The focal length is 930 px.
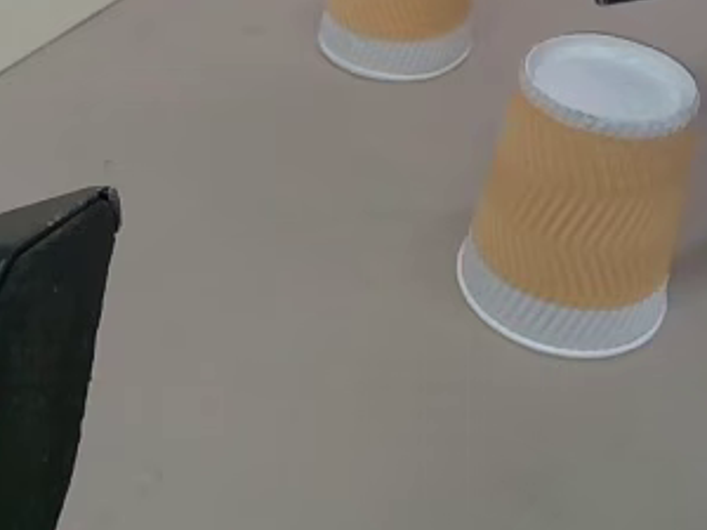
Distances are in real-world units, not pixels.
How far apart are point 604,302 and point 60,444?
0.768ft

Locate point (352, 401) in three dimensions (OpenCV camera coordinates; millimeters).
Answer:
(0, 41, 290)

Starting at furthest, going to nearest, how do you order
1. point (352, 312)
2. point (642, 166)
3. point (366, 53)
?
point (366, 53) → point (352, 312) → point (642, 166)

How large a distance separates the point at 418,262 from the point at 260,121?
0.105 metres

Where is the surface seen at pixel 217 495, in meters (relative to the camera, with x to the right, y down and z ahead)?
(-0.036, 0.062, 0.263)

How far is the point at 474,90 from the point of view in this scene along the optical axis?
0.420 meters

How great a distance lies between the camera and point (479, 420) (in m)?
0.287

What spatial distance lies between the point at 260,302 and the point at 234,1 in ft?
0.717

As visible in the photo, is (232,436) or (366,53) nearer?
(232,436)

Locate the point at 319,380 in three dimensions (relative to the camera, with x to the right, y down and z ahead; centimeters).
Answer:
(-1.0, 3.5, 29.5)

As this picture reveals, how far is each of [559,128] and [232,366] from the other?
12.4cm

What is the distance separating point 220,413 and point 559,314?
109 mm

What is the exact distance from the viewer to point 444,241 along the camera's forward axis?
345 mm

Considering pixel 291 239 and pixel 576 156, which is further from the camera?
pixel 291 239

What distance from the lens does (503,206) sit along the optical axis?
0.958ft

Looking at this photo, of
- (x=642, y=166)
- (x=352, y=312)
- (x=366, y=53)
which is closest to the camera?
(x=642, y=166)

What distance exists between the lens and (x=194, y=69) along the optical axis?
0.424m

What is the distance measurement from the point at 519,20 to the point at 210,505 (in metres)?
0.312

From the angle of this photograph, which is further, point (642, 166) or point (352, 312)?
point (352, 312)

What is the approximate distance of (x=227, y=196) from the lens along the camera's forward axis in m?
0.357

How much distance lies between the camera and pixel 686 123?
0.262 m

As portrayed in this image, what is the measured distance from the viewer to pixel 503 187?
290 mm

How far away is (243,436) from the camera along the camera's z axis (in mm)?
278
